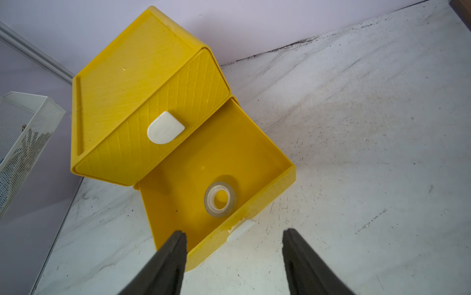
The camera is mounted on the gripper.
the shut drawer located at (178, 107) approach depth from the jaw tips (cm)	12.9
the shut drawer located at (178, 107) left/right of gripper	left
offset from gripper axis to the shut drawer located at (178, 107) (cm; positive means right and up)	-6.5, 3.7
